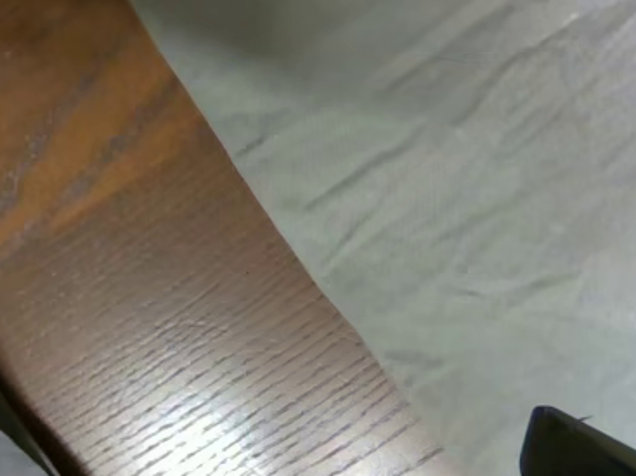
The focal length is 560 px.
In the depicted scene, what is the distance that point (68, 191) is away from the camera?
197 millimetres

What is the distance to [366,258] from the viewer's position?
21.3cm

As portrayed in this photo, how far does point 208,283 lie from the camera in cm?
21.0

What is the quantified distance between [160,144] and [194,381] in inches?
3.64

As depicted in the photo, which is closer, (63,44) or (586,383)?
(63,44)

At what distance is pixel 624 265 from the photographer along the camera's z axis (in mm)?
222

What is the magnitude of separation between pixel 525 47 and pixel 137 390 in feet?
0.61

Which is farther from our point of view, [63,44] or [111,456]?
[111,456]

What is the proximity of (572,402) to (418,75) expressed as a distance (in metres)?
0.14

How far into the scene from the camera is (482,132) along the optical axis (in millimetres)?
205

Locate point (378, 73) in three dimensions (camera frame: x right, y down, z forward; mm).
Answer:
(20, -56, 198)

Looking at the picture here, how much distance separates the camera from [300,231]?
21.0 cm

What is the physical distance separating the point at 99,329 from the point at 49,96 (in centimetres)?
8.9

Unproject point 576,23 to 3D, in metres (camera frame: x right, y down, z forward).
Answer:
(0.082, -0.069, 0.194)

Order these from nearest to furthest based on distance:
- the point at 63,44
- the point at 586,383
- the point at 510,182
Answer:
the point at 63,44, the point at 510,182, the point at 586,383

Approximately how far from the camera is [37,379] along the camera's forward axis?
20.6cm

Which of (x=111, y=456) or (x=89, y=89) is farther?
(x=111, y=456)

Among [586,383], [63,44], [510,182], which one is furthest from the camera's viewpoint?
[586,383]

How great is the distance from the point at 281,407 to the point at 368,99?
0.12m

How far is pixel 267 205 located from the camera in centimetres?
20.7

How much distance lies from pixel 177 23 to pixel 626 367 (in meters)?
0.21

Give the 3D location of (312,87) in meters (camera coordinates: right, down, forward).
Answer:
(-0.002, -0.052, 0.199)

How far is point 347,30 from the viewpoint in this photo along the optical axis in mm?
195
